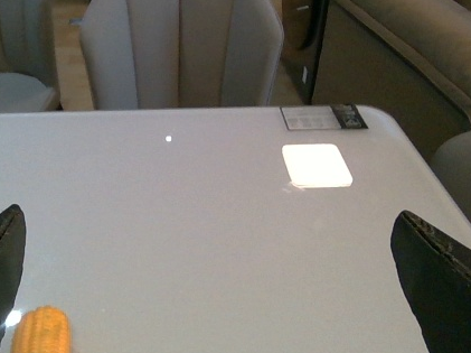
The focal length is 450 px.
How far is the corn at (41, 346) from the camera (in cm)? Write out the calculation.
Real size ≈ 4.8 cm
Opposite edges: (11, 346), (71, 346)
Apparent size = 71 − 11 = 60 px
Distance from the camera = focal length × real size ÷ apparent size = 450 × 4.8 ÷ 60 = 36.0 cm
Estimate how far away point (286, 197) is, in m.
0.629
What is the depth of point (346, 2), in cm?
160.5
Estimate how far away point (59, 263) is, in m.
0.529
